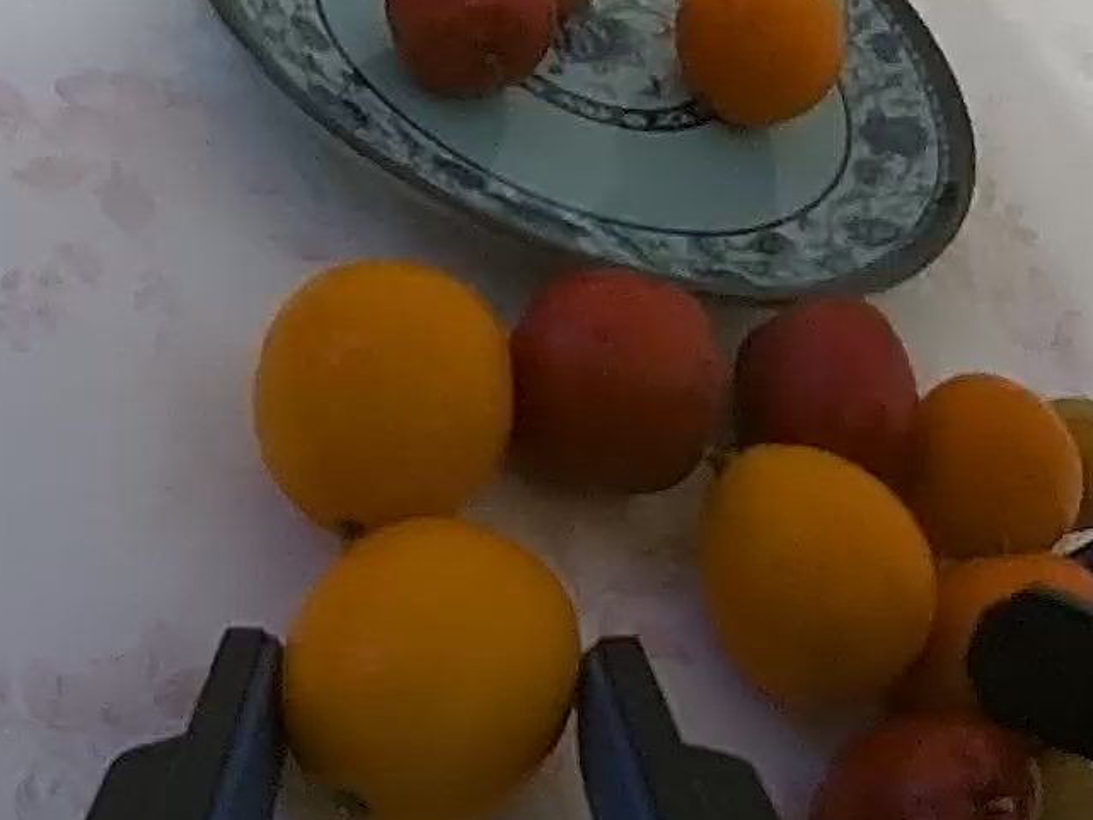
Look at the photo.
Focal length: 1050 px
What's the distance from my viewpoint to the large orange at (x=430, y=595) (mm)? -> approx. 109 mm
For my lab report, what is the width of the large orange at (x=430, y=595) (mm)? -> approx. 32 mm
